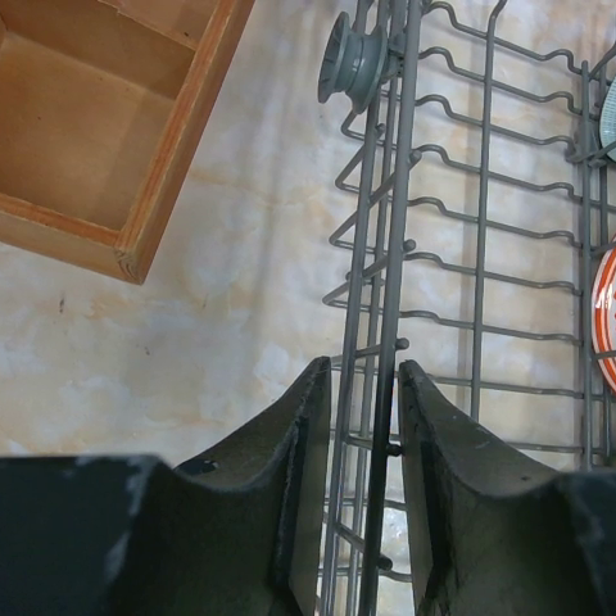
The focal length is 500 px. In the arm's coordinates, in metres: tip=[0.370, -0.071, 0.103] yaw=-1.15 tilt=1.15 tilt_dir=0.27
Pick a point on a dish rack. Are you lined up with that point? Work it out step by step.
Dish rack: pixel (371, 84)
Going straight down, the gripper lands at: (307, 396)
Error right in the image ≈ 0.000 m
Error up in the image ≈ 0.096 m
Image right, in the arm's axes = (cos(yaw), sin(yaw)) = (cos(-1.15), sin(-1.15)) = (0.408, -0.913)
Image up, in the arm's axes = (-sin(yaw), cos(yaw)) = (0.913, 0.408)
Move = error right · image right + error up · image up = 0.000 · (0.408, -0.913) + 0.096 · (0.913, 0.408) = (0.088, 0.039) m
Goal = tip + move = (0.370, -0.071) + (0.088, 0.039) = (0.458, -0.032) m
Length of the move = √(0.088² + 0.039²) = 0.096 m
Lined up (within 0.02 m)? 0.096 ≥ 0.02, so no
